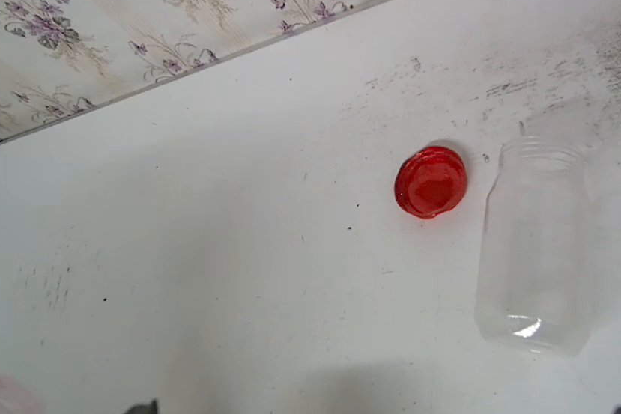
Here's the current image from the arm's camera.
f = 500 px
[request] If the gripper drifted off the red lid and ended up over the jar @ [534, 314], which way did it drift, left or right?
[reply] right
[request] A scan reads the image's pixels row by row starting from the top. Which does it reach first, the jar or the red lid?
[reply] the red lid
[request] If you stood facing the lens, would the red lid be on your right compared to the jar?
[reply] yes
